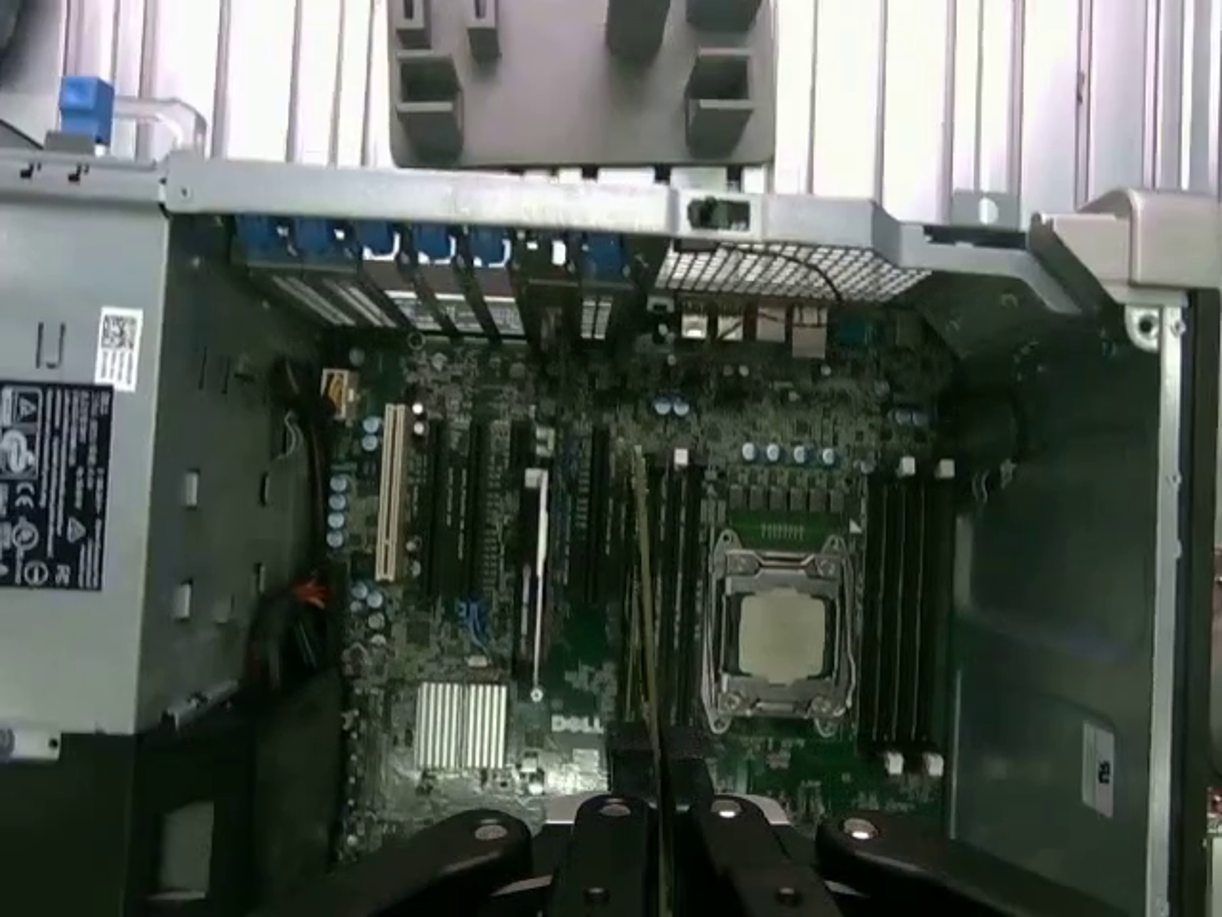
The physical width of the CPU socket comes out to 7 centimeters.
